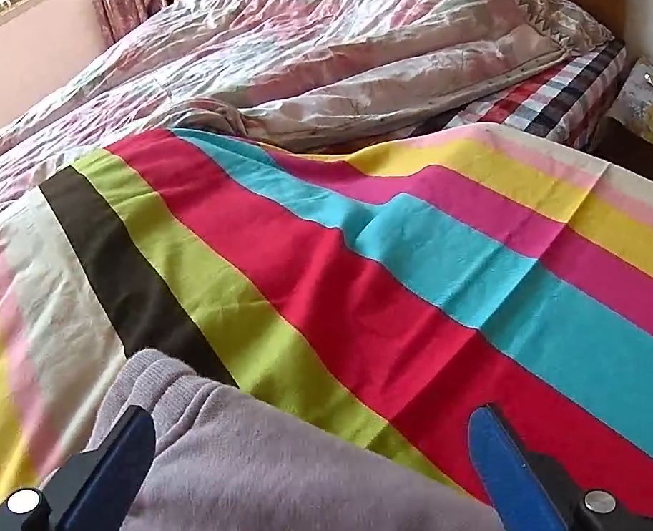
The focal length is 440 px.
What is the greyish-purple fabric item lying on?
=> The multicoloured striped cloth
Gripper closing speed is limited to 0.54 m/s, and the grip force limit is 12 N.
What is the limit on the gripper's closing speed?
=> 0.54 m/s
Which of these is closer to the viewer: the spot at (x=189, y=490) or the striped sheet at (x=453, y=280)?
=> The spot at (x=189, y=490).
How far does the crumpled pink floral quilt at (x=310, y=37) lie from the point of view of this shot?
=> 1044 mm.
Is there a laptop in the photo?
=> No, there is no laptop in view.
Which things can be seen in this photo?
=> A multicoloured striped cloth, a greyish-purple fabric item, a crumpled quilt, a checked cloth, part of a curtain and two blue-and-black gripper fingers.
